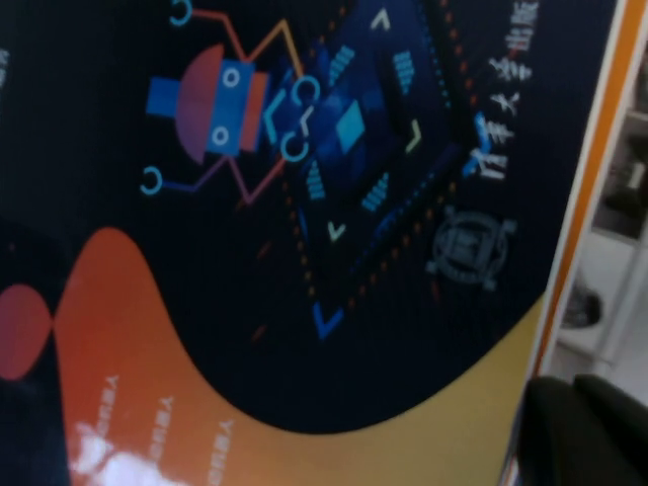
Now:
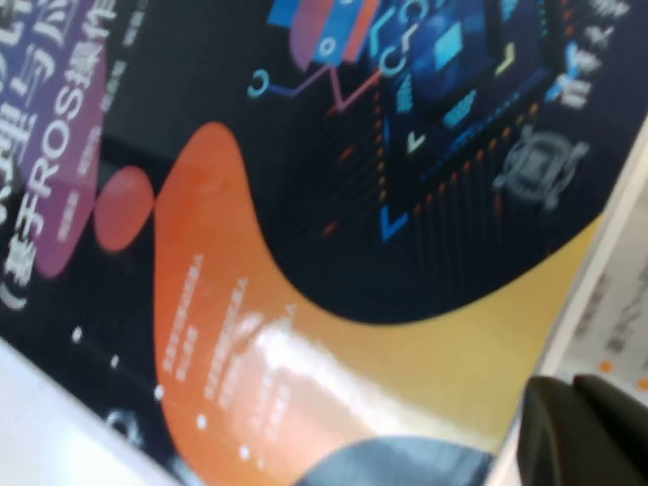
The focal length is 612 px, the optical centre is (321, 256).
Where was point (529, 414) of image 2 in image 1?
on the gripper
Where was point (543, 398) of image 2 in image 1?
on the gripper
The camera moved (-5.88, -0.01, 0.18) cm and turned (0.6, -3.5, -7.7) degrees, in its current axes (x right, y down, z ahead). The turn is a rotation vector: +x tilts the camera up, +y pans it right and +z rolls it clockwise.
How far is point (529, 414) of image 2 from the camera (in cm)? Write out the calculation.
Same point in image 1: it moves with the camera, so can't triangulate
Depth by eye ≈ 11.4 cm
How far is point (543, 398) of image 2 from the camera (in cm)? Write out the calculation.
Same point in image 1: it moves with the camera, so can't triangulate
Depth by eye ≈ 10.5 cm
